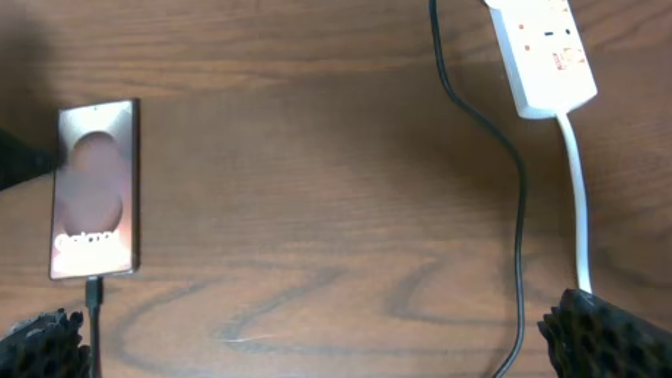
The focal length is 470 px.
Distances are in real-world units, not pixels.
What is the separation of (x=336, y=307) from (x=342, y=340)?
0.026 meters

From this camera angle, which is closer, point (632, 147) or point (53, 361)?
point (53, 361)

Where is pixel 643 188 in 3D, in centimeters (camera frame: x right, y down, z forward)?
(25.8, -0.1, 41.5)

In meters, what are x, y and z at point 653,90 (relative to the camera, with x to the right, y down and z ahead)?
(0.285, -0.089, 0.441)

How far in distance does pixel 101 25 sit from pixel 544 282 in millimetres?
482

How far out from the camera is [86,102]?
439 millimetres

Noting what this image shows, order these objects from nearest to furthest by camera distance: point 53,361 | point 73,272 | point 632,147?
point 53,361 < point 73,272 < point 632,147

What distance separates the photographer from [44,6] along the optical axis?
472mm

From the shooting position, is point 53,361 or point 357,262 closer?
point 53,361

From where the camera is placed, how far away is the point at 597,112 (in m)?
0.435

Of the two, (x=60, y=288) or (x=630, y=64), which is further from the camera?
(x=630, y=64)

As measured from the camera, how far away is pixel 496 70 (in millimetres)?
448

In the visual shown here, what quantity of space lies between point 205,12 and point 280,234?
0.244m

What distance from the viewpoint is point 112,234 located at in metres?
0.394

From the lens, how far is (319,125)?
1.418 ft

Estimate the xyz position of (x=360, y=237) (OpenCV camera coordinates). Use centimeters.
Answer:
(1.9, 4.1, 40.3)

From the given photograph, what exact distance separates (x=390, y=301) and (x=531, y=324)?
110 mm

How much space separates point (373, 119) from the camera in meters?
0.434

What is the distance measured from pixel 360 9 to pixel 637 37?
261mm

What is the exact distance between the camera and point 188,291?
38.9 cm

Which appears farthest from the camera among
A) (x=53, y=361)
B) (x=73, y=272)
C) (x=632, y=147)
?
(x=632, y=147)

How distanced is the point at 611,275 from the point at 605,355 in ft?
1.188

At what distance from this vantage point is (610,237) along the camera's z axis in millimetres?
403
